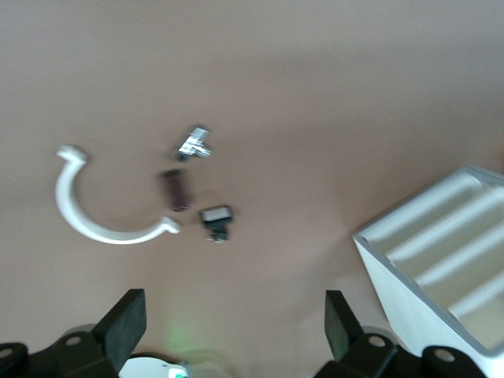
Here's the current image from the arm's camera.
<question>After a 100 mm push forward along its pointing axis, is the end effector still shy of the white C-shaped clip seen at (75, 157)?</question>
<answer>yes</answer>
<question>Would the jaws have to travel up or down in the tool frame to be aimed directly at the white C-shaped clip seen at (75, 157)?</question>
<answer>up</answer>
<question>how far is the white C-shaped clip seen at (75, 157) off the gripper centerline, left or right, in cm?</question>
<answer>left by 23.5 cm</answer>
